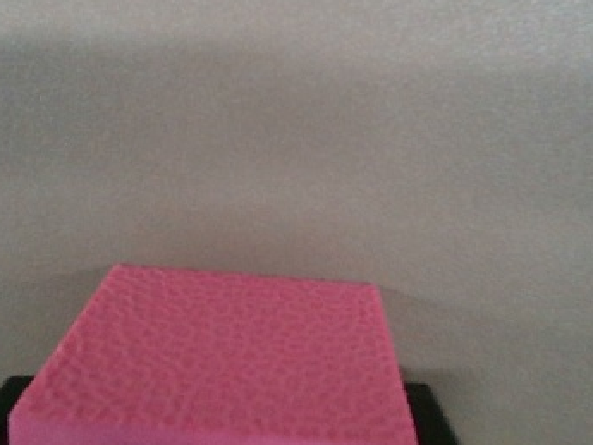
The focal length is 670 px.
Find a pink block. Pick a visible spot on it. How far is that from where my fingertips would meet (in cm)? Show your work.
Where the fingertips would meet: at (219, 420), depth ≈ 16.4 cm
Pink block: at (215, 423), depth ≈ 10.3 cm
Ahead = object depth − fingertip depth = 10.3 − 16.4 = -6.1 cm
Right of the fingertips ≈ 0.3 cm
Down from the fingertips ≈ -2.3 cm
Total distance = √(ahead² + right² + down²) = √((-6.1)² + 0.3² + (-2.3)²) = 6.5 cm
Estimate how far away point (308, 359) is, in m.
0.121
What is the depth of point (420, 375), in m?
0.156
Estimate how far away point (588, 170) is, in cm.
14.2
